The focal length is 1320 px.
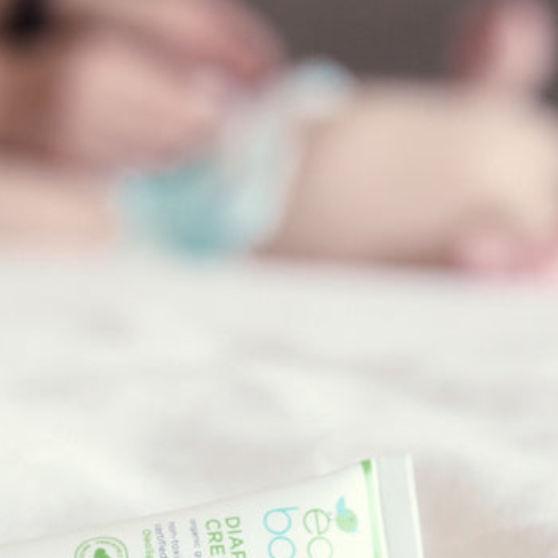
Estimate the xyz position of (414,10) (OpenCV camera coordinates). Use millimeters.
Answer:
(149, -295, 1461)

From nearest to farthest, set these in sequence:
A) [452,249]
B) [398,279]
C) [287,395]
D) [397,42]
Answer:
[287,395] < [398,279] < [452,249] < [397,42]

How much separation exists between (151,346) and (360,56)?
0.81m

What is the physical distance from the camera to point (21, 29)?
4.36 feet

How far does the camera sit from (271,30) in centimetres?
147

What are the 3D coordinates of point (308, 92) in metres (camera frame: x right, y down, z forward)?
(0.03, -0.19, 1.34)

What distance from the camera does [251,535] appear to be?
40cm

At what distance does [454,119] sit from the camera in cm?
128

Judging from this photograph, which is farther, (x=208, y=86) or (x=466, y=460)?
(x=208, y=86)

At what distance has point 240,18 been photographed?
1393mm

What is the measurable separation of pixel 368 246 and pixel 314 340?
460 mm

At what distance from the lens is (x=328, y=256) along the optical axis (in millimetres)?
1232

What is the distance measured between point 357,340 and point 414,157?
51cm

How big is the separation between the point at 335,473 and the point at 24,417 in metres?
0.20

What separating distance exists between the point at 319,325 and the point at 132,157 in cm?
45

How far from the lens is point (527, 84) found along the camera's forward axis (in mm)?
1383

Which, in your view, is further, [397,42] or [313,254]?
[397,42]

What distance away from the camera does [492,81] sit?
134 cm

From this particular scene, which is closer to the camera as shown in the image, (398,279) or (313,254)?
(398,279)

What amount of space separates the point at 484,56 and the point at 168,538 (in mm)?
992

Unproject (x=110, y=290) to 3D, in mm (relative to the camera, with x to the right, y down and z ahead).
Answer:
(-109, 8, 853)

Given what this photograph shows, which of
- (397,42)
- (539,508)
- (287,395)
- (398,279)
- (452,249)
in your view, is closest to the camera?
(539,508)

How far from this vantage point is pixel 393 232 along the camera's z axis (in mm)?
1228
